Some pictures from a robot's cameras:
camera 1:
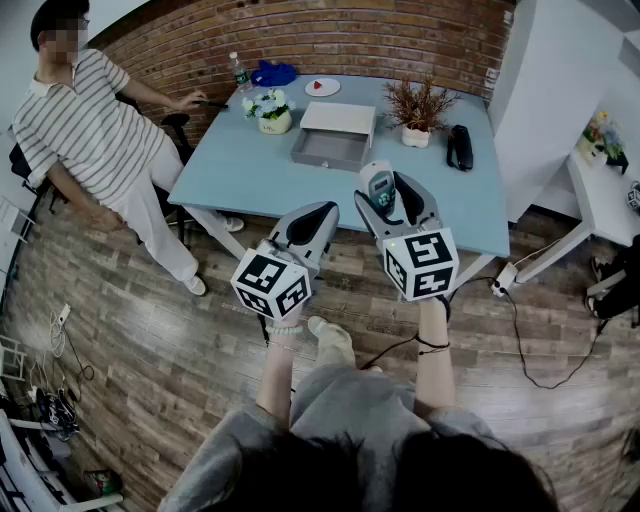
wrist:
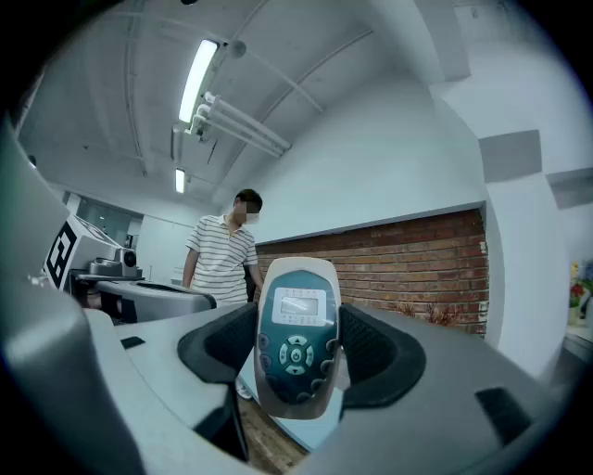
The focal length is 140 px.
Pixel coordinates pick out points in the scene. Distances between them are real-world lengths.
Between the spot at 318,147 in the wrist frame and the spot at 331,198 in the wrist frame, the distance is 28.8 inches.
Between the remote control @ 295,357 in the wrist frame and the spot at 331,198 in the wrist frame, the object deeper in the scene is the spot at 331,198 in the wrist frame.
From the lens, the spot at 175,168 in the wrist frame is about 91.6 inches away.
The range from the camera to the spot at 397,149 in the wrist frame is 29.5 inches.
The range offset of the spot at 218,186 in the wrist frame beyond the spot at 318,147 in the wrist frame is 82.5 inches.
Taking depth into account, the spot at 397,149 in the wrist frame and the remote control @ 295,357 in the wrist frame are 46.3 inches apart.
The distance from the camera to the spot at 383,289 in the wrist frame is 31.0 inches.
